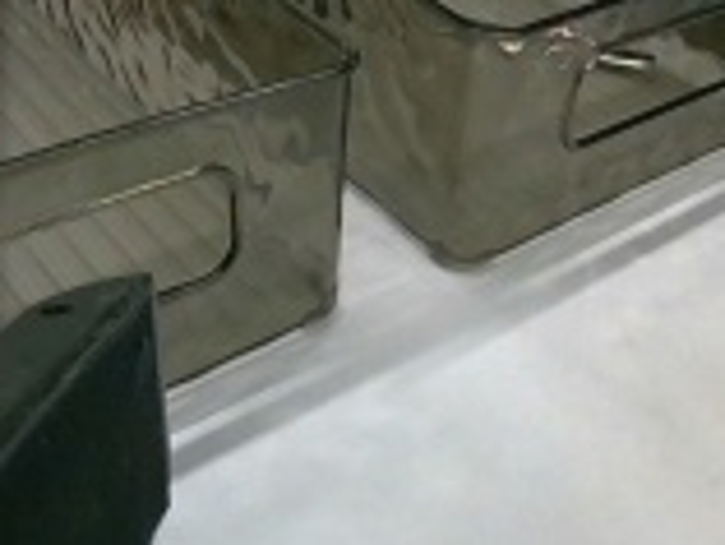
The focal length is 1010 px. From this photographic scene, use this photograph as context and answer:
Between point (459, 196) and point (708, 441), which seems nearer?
point (708, 441)

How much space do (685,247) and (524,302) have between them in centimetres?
6.0

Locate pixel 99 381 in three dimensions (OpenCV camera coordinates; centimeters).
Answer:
(-2.2, 0.9, 8.7)

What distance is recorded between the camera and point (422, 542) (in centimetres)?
21.9

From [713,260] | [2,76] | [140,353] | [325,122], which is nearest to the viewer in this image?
[140,353]

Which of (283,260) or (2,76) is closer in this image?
(283,260)

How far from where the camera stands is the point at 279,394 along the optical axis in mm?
250

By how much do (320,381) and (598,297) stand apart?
0.085 meters

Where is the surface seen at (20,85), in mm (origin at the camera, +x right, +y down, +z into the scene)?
(-114, -63, 348)

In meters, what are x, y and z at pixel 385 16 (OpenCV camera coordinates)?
(0.007, -0.067, 0.262)

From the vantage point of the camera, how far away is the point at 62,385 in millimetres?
81

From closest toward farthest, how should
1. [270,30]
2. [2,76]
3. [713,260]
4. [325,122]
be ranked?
[325,122] < [270,30] < [713,260] < [2,76]

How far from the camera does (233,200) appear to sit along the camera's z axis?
22.3 cm

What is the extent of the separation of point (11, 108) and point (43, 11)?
5.8 cm

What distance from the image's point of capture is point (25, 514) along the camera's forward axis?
0.074 meters

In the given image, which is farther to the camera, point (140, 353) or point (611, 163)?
point (611, 163)

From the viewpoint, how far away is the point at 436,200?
0.280 metres

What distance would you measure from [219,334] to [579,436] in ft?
0.297

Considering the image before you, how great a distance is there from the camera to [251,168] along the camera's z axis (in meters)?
0.220

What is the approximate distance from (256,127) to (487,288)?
9.6 centimetres

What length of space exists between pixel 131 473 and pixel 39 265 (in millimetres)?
197

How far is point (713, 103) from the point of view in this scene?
0.317 m

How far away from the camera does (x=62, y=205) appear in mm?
196
